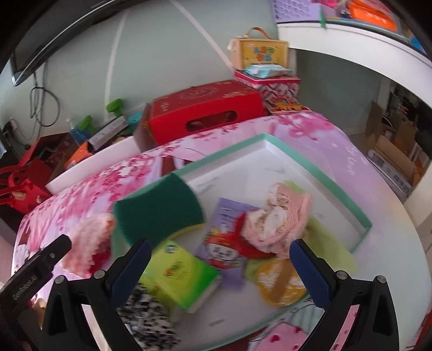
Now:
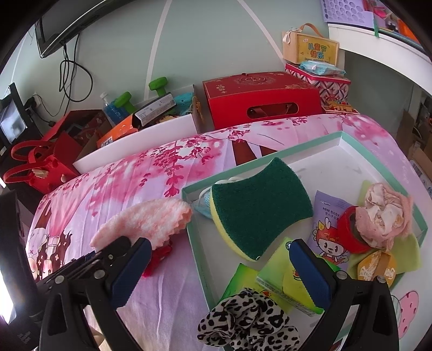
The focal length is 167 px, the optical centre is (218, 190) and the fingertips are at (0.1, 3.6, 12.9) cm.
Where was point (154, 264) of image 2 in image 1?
[98, 266]
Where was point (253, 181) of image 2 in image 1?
[146, 196]
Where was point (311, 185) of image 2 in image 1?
[219, 192]
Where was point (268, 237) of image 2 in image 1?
[153, 241]
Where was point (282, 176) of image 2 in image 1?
[172, 189]
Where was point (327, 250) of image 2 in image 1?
[216, 254]
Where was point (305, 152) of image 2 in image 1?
[221, 160]
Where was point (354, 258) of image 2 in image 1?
[254, 263]
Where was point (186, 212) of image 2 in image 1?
[111, 220]
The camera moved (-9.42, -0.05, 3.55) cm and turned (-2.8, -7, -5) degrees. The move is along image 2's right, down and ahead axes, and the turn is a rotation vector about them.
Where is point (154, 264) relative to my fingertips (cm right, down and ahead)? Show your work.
In image 1: (98, 266)
Lens distortion: too large to triangulate
Estimated depth: about 17.3 cm
Right of the camera: about -7.6 cm
Down from the camera: about 8.7 cm
Offset = (right, down, depth) - fingertips = (-7.6, 8.7, 17.3) - (0.1, 3.6, 12.9) = (-7.7, 5.1, 4.4) cm
Is that point where the fingertips would close? no
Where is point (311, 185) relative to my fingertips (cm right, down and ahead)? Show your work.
In image 1: (219, 192)
Lens distortion: too large to triangulate
Estimated depth: about 20.3 cm
Right of the camera: about 12.8 cm
Down from the camera: about -0.7 cm
Offset = (right, down, depth) - fingertips = (12.8, -0.7, 20.3) - (0.1, 3.6, 12.9) = (12.7, -4.3, 7.4) cm
Is that point where the fingertips would close? no
